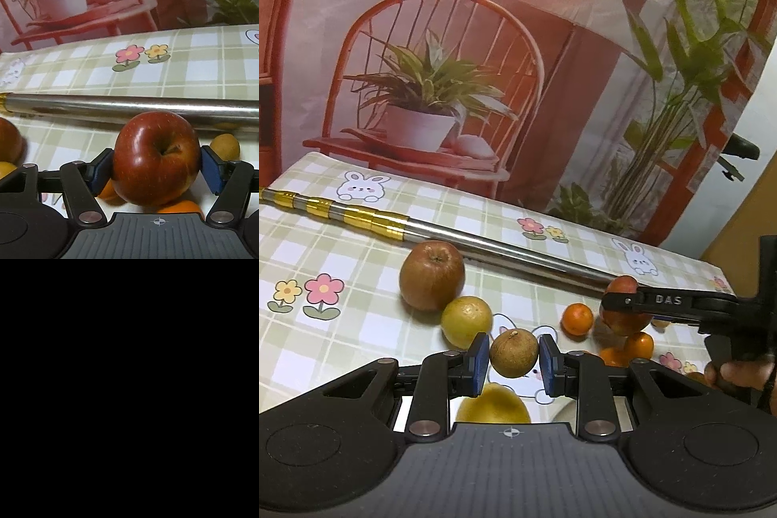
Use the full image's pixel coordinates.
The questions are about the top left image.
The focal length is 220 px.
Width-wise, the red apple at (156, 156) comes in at 4.9 centimeters.
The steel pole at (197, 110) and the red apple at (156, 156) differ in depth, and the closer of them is the red apple.
